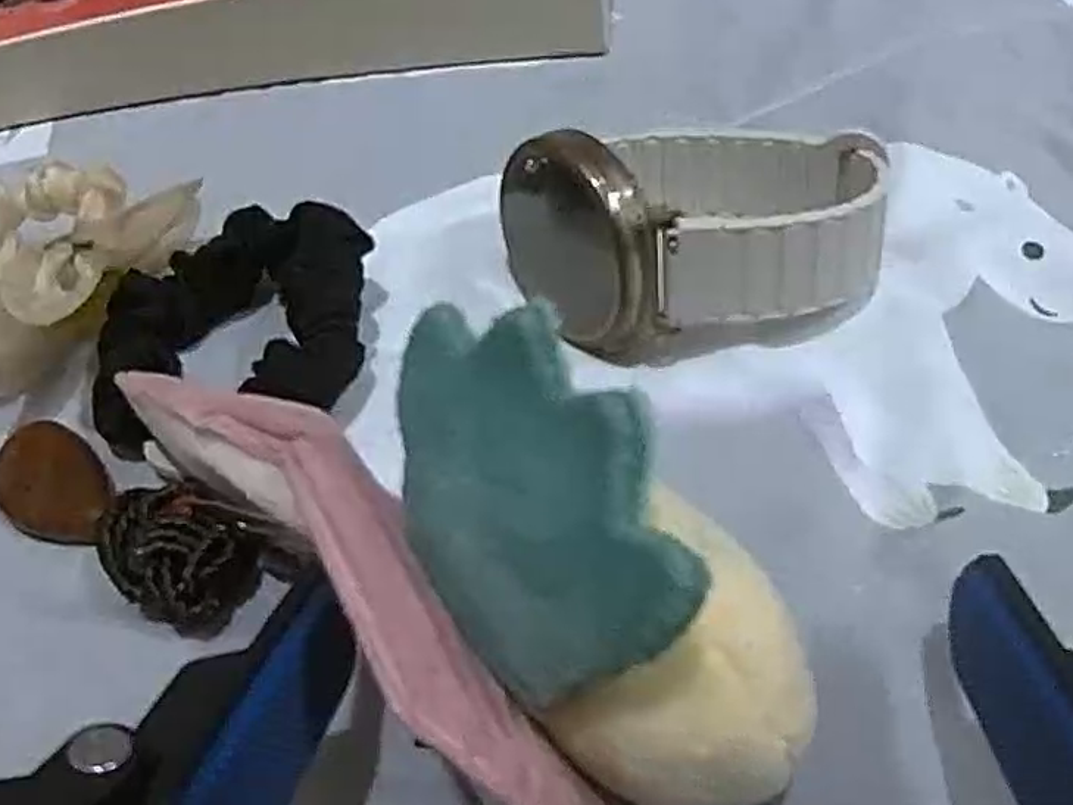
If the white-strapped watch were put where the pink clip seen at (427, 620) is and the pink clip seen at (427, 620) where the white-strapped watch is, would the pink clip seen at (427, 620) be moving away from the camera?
Yes.
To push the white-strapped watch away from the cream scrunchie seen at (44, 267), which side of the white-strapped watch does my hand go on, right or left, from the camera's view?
Left.
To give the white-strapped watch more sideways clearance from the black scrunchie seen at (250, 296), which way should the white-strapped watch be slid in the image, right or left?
Right.
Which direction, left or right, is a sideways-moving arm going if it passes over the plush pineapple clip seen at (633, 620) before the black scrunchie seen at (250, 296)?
Left.
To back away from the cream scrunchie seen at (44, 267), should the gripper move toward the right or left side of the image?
Right.
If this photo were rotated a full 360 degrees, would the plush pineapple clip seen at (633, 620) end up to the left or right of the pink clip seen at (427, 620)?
Right.
